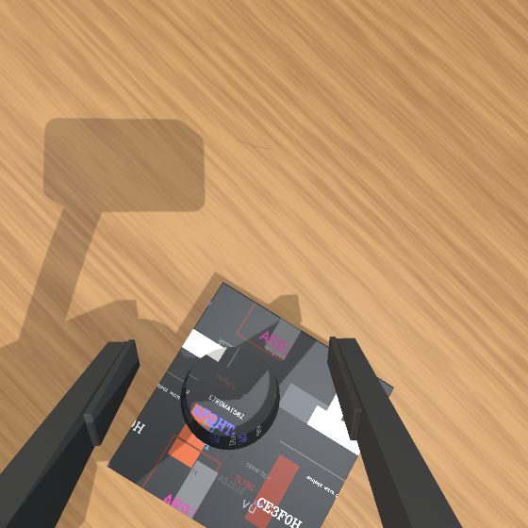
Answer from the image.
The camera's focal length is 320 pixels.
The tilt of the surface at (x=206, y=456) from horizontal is 0°.
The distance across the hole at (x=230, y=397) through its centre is 43 mm.
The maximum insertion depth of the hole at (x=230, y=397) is 13 mm.
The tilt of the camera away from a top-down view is 7°.
